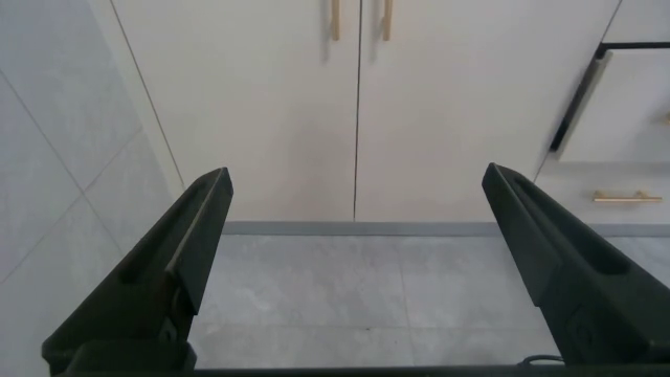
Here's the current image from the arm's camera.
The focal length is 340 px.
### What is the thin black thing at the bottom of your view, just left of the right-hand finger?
A piece of black cable or cord.

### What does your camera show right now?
It shows my open, empty gripper in front of closed off-white cabinet doors and a grey tiled floor.

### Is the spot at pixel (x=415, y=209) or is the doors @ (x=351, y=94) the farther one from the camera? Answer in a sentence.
The more distant is the spot at pixel (x=415, y=209).

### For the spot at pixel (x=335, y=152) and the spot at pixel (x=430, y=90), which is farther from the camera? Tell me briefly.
The spot at pixel (x=335, y=152), I'd say.

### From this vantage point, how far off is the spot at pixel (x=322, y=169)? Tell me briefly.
30.7 inches, roughly.

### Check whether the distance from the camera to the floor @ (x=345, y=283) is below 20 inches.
no

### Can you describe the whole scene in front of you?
My two dark gripper fingers are open at the left and right, with nothing held between them. Beyond them is a pale tiled floor leading to off-white cabinet doors with gold-coloured handles. There is a grey tiled surface on the left and more pale panels on the right, one with a horizontal handle.

